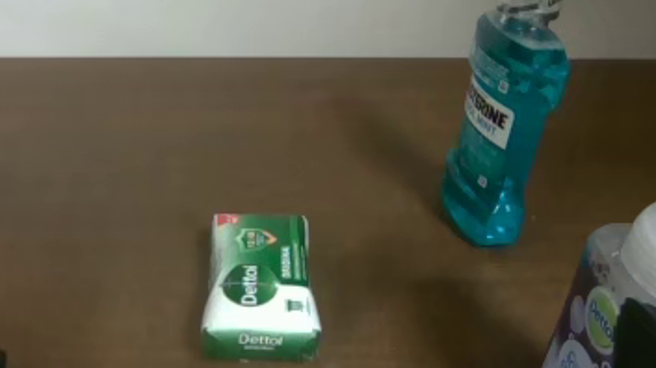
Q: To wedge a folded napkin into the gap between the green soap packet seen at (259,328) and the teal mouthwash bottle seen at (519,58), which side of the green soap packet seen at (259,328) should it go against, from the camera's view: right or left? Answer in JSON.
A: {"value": "right"}
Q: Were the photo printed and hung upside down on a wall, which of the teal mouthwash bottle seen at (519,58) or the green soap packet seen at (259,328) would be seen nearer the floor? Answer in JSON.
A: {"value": "the teal mouthwash bottle"}
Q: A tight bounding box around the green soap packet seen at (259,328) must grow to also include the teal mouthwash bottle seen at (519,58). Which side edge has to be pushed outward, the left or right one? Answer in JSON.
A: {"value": "right"}
